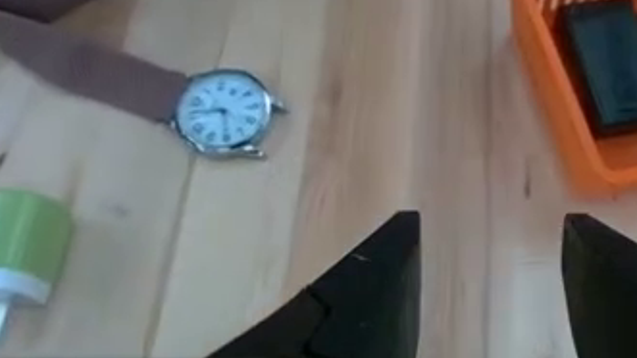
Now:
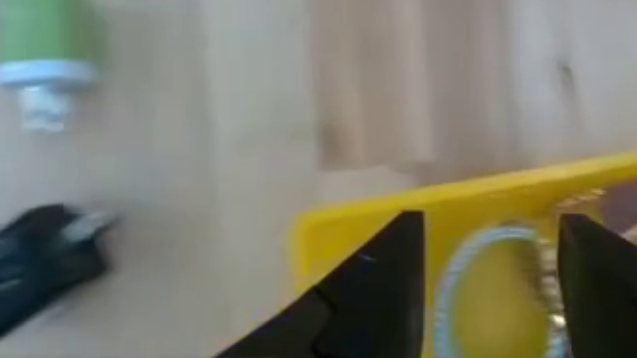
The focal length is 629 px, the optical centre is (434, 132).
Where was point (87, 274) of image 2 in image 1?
out of view
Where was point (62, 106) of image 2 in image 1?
[1, 320]
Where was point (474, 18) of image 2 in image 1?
[458, 297]
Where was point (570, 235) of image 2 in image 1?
on the gripper
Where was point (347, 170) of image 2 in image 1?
out of view
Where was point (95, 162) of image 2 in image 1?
out of view
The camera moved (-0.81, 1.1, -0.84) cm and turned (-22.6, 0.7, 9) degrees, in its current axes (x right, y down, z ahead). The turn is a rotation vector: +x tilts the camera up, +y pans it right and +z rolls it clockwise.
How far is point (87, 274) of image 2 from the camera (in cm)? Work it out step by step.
Same point in image 1: out of view, so can't triangulate
Depth ≈ 22.3 cm
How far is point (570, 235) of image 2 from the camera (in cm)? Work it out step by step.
Same point in image 1: it moves with the camera, so can't triangulate
Depth ≈ 9.6 cm
